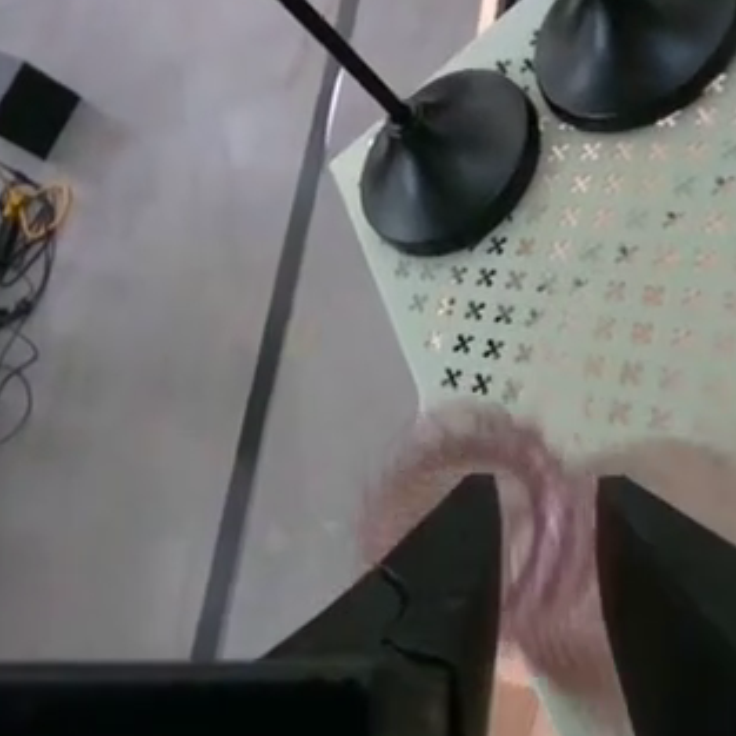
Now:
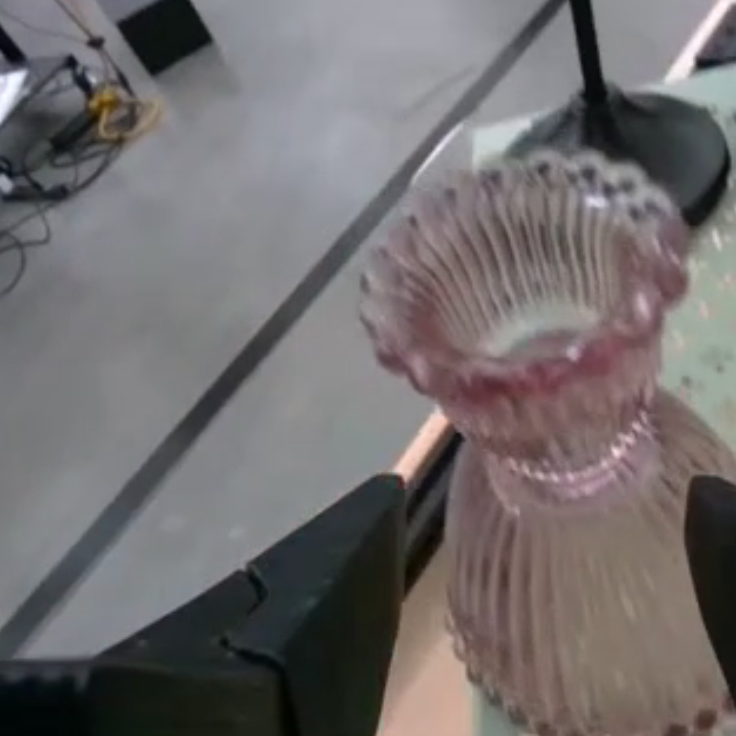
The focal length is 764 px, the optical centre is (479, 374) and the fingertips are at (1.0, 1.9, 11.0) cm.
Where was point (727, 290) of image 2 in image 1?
[570, 224]
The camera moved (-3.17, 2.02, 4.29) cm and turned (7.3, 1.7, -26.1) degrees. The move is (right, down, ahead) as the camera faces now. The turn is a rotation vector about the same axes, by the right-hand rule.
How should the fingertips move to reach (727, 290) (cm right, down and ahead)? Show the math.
In image 1: (570, 224)
Lens distortion: small
Corrected for the turn = (570, 224) rotated by (-7.3, -1.7, 26.1) degrees = (581, 369)
Parallax in x = 581 − 727 = -146 px
Pixels from centre = 581 − 479 = 102 px
Depth = (focal length × move right − pixels from centre × move ahead) ÷ parallax = (764 × (-3.17) − 102 × 4.29) ÷ (-146) = (-2421.88 − 437.58) ÷ (-146) = -2859.46 ÷ (-146) = 19.6 cm
Right of the camera = (x − centre x) × depth ÷ focal length = (727 − 479) × 19.6 ÷ 764 = 6.4 cm
Down from the camera = (y − centre y) × depth ÷ focal length = (290 − 374) × 19.6 ÷ 764 = -2.2 cm
Offset = (right, down, depth) − fingertips = (6.4, -2.2, 19.6) − (1.0, 1.9, 11.0) = (5.4, -4.1, 8.6) cm
Between the fingers? no
